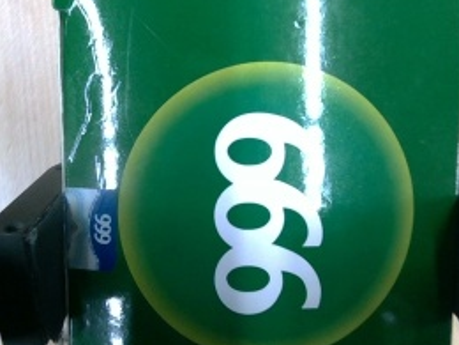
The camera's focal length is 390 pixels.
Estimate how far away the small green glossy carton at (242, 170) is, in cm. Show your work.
Actual size ≈ 7.7 cm
Edge pixels: (66, 170), (456, 170)
Size in pixels = 456 − 66 = 390 px
Distance = focal length × actual size / size in pixels = 390 × 7.7 / 390 = 7.7 cm
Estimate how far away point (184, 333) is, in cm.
7.8
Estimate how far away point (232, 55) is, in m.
0.072
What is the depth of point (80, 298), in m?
0.078
